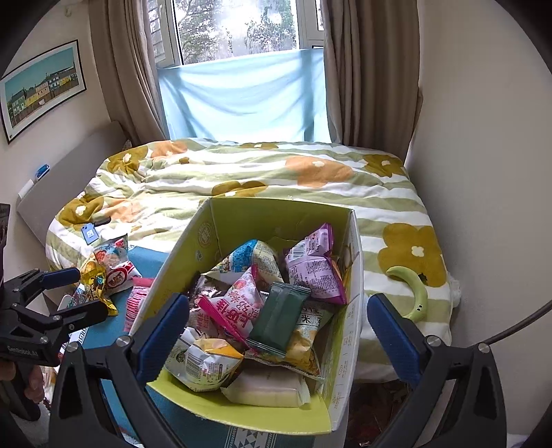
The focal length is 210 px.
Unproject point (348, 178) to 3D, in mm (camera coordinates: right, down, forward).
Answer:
(316, -250, 865)

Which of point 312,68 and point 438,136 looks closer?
point 438,136

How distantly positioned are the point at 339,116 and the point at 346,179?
538 mm

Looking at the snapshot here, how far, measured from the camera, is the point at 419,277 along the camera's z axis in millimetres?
506

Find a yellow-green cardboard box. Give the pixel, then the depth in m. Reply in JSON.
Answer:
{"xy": [214, 234], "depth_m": 0.379}

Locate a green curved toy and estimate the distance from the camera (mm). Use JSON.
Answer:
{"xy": [416, 293], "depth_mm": 487}

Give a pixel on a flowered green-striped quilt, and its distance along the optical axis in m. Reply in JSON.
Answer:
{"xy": [276, 172], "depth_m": 0.912}

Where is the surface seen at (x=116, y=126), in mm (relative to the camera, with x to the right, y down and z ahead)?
(-1318, -898, 1184)

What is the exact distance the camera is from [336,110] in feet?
3.503

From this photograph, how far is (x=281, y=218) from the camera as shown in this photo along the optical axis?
1.186 feet

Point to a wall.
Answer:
(483, 172)

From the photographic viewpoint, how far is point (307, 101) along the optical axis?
1.203 meters

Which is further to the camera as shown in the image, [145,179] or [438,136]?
[145,179]

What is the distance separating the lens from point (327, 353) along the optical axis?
0.267 metres

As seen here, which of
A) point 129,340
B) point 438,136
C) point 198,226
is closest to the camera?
point 129,340

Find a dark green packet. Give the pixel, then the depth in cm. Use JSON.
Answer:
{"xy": [280, 318], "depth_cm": 24.2}

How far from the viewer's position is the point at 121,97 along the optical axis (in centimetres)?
102.0

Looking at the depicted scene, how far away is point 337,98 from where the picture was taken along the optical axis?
3.301 feet

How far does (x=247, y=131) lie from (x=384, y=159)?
95.8cm

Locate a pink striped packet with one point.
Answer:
(136, 303)

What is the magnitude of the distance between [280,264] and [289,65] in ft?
4.383

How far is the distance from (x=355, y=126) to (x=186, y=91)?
1237 millimetres

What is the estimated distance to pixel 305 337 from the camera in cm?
23.5
